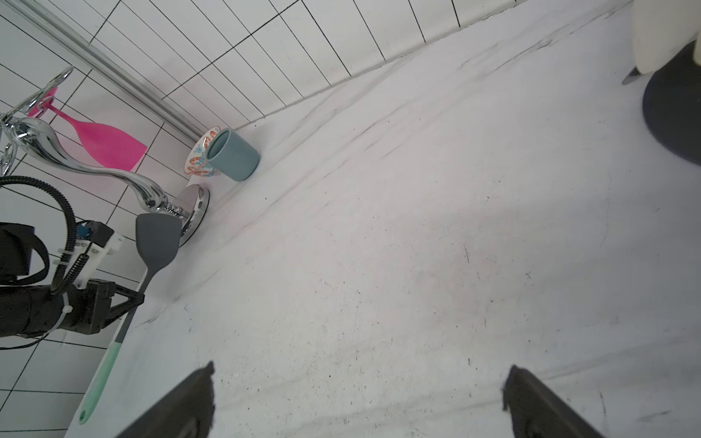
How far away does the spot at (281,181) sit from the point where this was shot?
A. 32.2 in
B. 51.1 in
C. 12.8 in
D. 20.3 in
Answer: D
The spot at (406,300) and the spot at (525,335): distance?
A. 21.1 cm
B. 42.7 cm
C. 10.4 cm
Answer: C
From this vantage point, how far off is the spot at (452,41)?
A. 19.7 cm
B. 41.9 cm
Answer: B
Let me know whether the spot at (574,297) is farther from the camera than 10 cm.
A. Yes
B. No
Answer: A
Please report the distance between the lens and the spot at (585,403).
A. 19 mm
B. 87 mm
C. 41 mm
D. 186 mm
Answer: D
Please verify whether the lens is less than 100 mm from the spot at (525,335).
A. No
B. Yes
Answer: A
